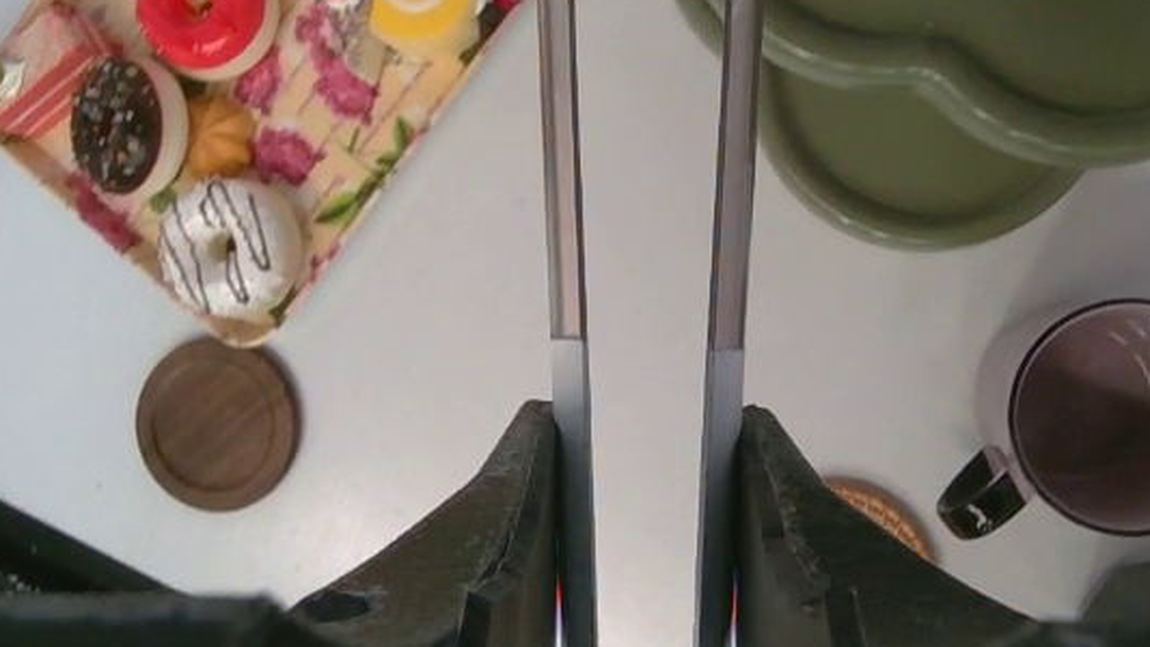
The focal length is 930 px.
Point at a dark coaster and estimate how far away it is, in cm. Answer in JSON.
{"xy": [216, 402], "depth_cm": 47.6}
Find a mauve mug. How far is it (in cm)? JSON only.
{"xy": [1112, 384], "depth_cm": 42.0}
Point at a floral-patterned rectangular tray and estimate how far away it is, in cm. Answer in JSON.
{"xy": [344, 119], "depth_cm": 46.9}
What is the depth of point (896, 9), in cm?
30.4
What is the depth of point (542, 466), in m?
0.11
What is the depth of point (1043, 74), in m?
0.30
